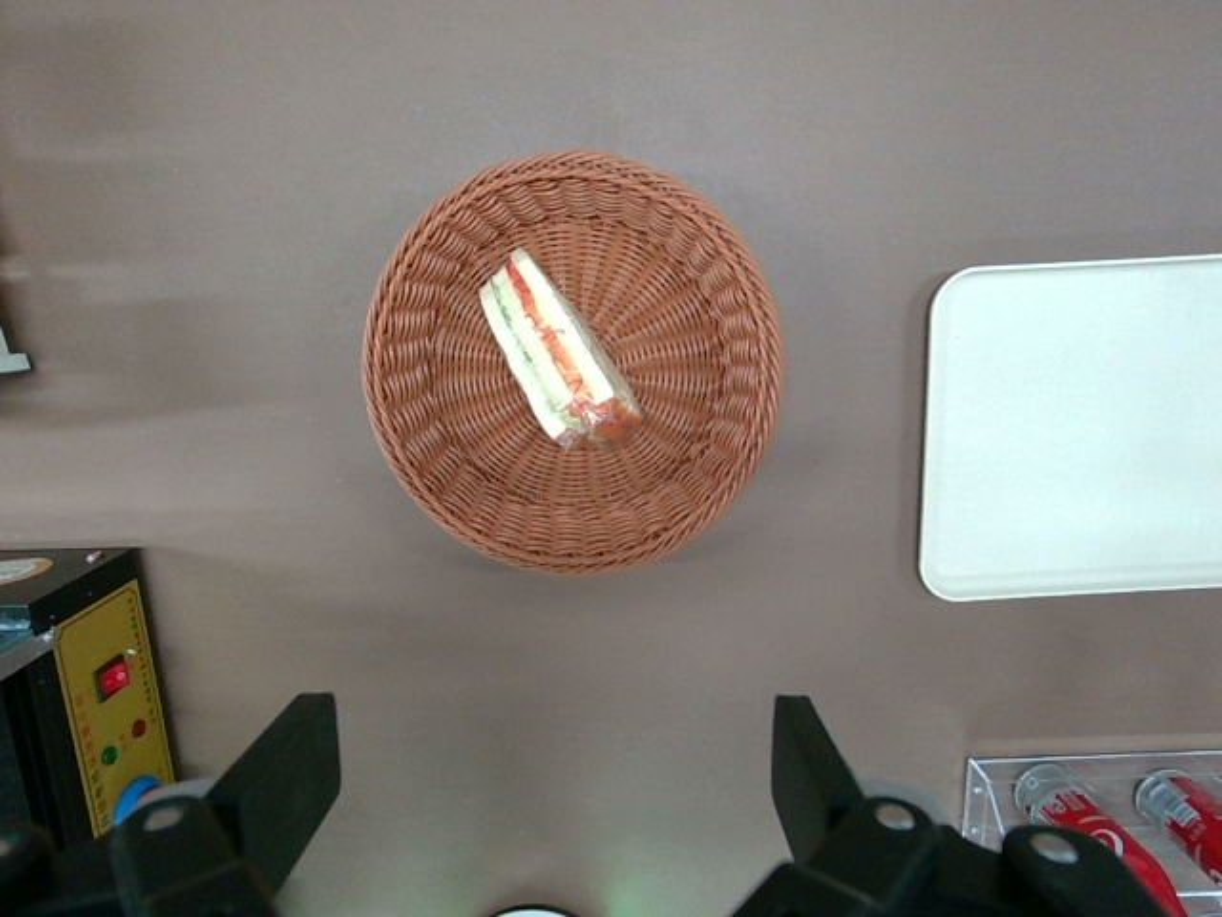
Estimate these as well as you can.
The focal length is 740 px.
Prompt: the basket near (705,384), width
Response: Approximately 29.3 cm

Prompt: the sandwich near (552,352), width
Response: Approximately 5.5 cm

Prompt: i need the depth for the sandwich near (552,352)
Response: Approximately 47.0 cm

